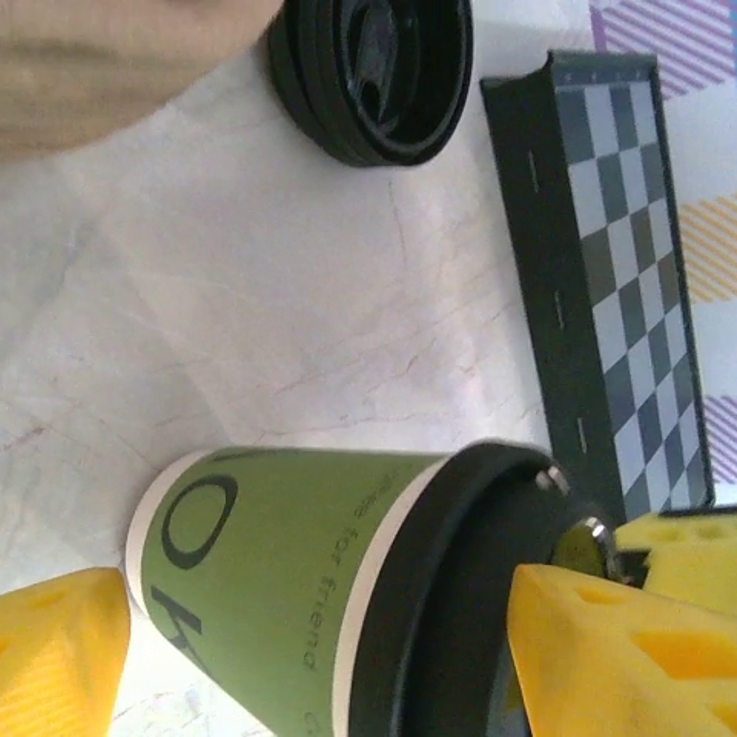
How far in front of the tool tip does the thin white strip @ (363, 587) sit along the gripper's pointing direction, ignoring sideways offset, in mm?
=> About 12 mm.
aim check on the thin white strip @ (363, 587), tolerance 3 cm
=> Yes
